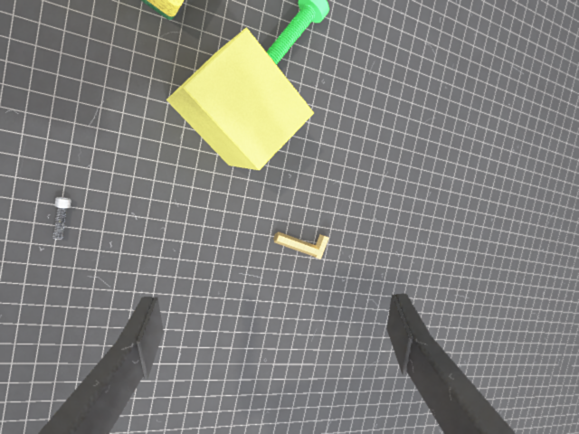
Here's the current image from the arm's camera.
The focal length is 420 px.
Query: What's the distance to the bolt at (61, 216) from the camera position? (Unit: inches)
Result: 9.3in
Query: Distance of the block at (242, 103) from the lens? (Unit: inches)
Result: 8.3in
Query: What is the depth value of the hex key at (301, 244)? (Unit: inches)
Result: 11.8in
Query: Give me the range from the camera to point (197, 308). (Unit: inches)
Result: 11.1in
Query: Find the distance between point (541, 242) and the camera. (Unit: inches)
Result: 16.3in
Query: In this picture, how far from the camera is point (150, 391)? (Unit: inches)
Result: 11.0in
